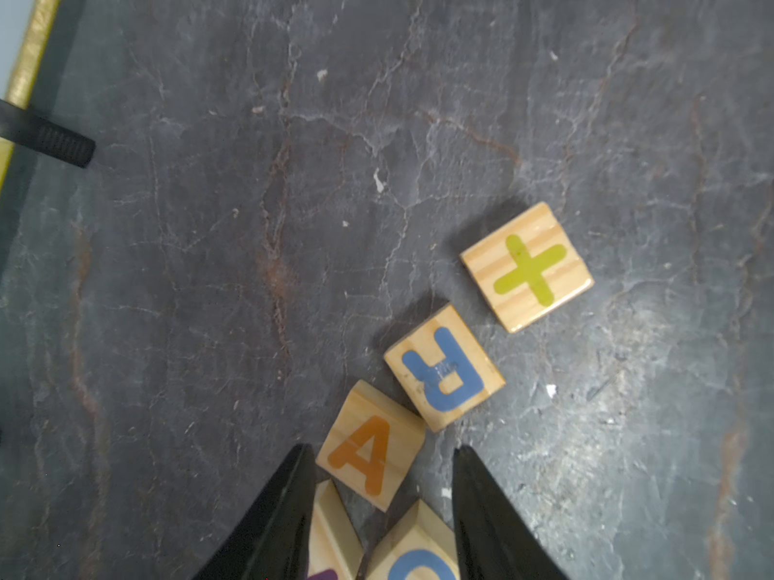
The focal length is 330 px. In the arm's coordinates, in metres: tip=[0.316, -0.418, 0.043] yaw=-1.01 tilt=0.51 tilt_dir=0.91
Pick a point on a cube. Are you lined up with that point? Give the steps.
Cube: at (374, 440)
Spot straight below the gripper: (389, 439)
Gap right in the picture ~ -0.006 m
Gap up in the picture ~ -0.001 m
Picture right, in the arm's axes = (cos(yaw), sin(yaw)) = (cos(-1.01), sin(-1.01)) = (0.532, -0.847)
Picture up, in the arm's axes = (-sin(yaw), cos(yaw)) = (0.847, 0.532)
Move = gap right * picture right + gap up * picture up = -0.006 * (0.532, -0.847) + (-0.001) * (0.847, 0.532) = (-0.004, 0.005) m
New position = tip + move = (0.316, -0.418) + (-0.004, 0.005) = (0.312, -0.413) m
Length of the move = sqrt((-0.004)**2 + 0.005**2) = 0.006 m
Lined up (within 0.02 m)? 0.006 < 0.02, so yes
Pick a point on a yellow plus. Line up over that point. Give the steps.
Yellow plus: at (529, 272)
Spot straight below the gripper: (389, 439)
Gap right in the picture ~ 0.045 m
Gap up in the picture ~ 0.053 m
Picture right, in the arm's axes = (cos(yaw), sin(yaw)) = (cos(-1.01), sin(-1.01)) = (0.532, -0.847)
Picture up, in the arm's axes = (-sin(yaw), cos(yaw)) = (0.847, 0.532)
Move = gap right * picture right + gap up * picture up = 0.045 * (0.532, -0.847) + 0.053 * (0.847, 0.532) = (0.069, -0.010) m
New position = tip + move = (0.316, -0.418) + (0.069, -0.010) = (0.385, -0.428) m
Length of the move = sqrt(0.069**2 + (-0.010)**2) = 0.070 m
Lined up to begin with (within 0.02 m)? 0.070 >= 0.02, so no
